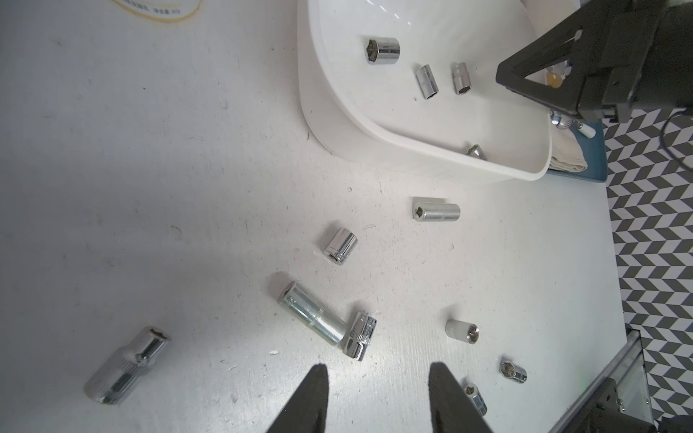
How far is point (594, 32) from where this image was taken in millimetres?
167

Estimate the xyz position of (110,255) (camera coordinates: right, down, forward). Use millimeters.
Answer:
(-127, 13, 122)

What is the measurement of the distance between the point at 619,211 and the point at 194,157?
0.764 metres

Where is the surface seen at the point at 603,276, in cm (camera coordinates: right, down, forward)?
(45.2, 8.5, 45.2)

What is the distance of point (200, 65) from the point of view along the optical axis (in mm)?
150

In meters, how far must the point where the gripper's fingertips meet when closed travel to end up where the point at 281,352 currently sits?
0.086

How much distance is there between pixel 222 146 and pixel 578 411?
528 millimetres

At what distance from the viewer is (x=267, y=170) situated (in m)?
0.165

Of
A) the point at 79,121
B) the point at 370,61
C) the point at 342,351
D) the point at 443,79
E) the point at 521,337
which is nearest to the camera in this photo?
the point at 79,121

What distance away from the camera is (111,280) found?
0.121 m

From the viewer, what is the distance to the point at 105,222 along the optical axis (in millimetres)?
122

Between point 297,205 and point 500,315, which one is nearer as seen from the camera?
point 297,205

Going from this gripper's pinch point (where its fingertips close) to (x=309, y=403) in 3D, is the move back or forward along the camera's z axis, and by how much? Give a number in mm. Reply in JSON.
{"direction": "back", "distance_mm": 26}

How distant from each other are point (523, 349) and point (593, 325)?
0.221 metres

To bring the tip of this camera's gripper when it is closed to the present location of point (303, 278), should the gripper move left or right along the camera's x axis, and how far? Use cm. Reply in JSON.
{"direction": "left", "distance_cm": 4.0}

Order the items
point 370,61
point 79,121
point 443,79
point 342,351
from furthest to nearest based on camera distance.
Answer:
1. point 443,79
2. point 370,61
3. point 342,351
4. point 79,121

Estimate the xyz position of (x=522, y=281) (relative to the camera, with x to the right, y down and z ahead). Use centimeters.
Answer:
(20.5, 6.4, 30.9)

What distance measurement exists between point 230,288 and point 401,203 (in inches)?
5.86

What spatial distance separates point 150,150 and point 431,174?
0.199m

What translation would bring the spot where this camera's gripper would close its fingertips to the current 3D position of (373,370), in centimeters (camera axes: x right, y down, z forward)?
(0.9, 5.5, 9.5)

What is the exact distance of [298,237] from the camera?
0.561 feet

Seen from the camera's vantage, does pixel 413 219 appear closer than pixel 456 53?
Yes

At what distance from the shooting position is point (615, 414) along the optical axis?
0.337m

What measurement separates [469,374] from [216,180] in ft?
0.904

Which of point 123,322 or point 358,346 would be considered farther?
point 358,346

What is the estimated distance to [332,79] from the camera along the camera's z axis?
119 millimetres

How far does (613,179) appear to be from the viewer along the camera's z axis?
53.3cm
